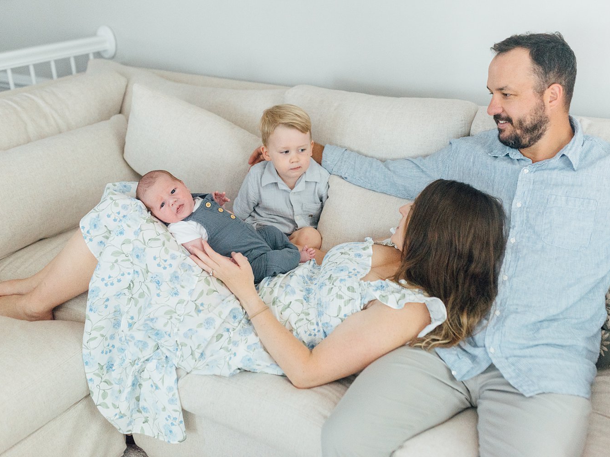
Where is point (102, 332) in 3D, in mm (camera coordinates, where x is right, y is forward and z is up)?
(-579, 1636, -297)

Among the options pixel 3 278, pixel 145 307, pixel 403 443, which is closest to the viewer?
pixel 403 443

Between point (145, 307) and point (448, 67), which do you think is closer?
point (145, 307)

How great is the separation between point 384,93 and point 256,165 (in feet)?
2.35

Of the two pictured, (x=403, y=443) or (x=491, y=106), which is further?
(x=491, y=106)

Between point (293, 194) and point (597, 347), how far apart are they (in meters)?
1.09

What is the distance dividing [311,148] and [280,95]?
46 cm

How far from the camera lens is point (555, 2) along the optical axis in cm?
194

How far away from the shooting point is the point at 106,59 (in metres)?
3.33

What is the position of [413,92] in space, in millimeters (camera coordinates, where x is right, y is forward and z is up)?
(454, 2368, 571)

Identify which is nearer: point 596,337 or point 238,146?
point 596,337

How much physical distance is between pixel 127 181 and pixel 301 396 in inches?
44.2

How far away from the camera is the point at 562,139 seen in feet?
5.42

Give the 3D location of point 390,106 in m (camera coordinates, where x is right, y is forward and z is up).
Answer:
(0.31, 2.05, 0.44)

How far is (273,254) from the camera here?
172 cm

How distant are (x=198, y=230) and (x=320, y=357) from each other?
59 cm

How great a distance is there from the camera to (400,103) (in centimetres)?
204

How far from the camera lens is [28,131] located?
88.7 inches

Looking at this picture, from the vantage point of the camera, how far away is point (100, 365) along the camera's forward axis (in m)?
1.64

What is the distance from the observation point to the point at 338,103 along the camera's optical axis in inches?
85.1

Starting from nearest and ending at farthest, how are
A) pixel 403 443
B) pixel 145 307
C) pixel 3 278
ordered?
1. pixel 403 443
2. pixel 145 307
3. pixel 3 278

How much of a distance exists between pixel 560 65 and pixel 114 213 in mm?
1349

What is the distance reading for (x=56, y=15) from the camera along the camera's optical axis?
132 inches
